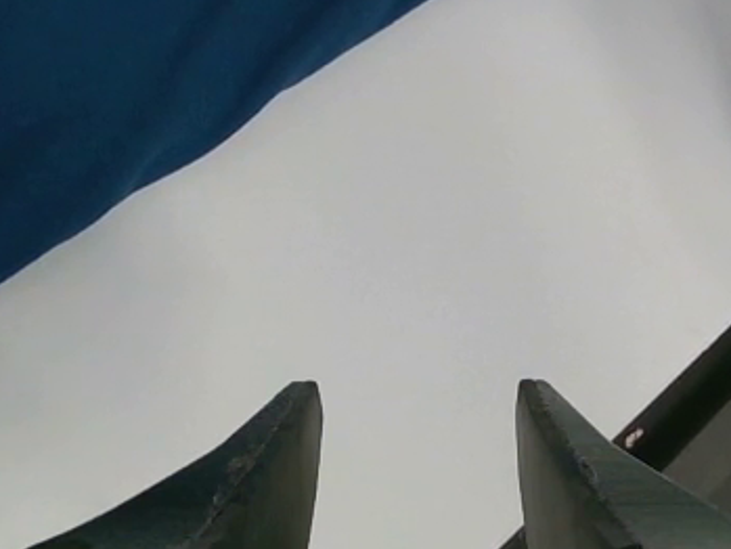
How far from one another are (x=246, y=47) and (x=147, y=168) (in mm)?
56

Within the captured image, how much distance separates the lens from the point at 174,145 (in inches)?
11.19

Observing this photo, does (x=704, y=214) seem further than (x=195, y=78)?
Yes

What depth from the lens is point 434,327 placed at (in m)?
0.35

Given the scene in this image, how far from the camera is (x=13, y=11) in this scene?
0.26 metres

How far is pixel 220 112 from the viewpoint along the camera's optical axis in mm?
291

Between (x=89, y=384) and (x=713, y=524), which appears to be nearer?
(x=713, y=524)

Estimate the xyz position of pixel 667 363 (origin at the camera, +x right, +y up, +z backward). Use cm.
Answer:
(15.8, -4.6, -41.6)

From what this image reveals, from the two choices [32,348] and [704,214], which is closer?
[32,348]

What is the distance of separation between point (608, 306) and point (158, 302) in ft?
0.71

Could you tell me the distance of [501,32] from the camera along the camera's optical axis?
356mm

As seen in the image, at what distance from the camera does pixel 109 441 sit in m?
0.29

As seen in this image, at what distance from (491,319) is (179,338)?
13.8 centimetres

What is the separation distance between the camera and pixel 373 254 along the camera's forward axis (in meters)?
0.33

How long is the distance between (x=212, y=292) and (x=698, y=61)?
0.28 meters

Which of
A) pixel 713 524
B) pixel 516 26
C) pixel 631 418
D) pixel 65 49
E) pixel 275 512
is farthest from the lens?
pixel 631 418

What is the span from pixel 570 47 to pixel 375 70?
0.339 ft

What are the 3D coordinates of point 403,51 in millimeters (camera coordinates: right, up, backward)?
(16, 90, -334)

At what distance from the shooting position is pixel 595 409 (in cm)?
39.5

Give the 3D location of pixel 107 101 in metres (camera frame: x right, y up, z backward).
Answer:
(-0.084, 0.056, -0.276)

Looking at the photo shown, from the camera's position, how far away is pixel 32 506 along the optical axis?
0.28 meters

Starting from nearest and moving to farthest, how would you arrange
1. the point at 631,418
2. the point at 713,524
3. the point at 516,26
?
the point at 713,524
the point at 516,26
the point at 631,418

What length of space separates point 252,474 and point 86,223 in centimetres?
19.4
